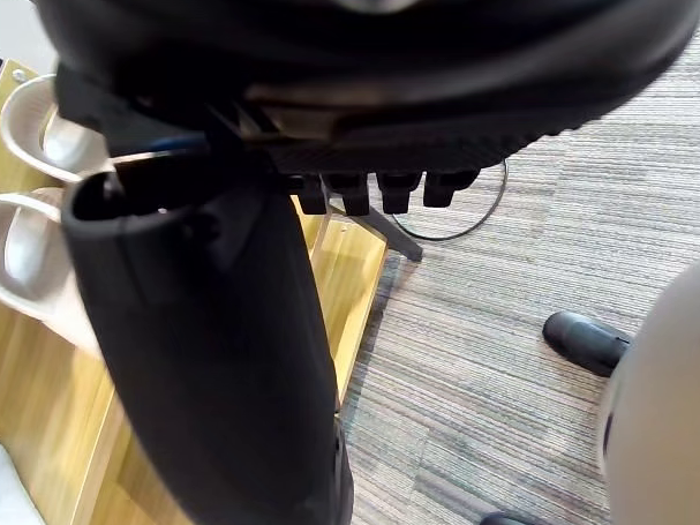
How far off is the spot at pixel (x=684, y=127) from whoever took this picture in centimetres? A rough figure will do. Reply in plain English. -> The spot at pixel (x=684, y=127) lies at roughly 49 centimeters from the camera.
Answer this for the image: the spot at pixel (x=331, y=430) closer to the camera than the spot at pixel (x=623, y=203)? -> yes
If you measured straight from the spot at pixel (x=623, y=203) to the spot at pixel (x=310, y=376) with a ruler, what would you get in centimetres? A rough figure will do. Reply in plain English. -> As the crow flies, the spot at pixel (x=623, y=203) to the spot at pixel (x=310, y=376) is 61 centimeters.
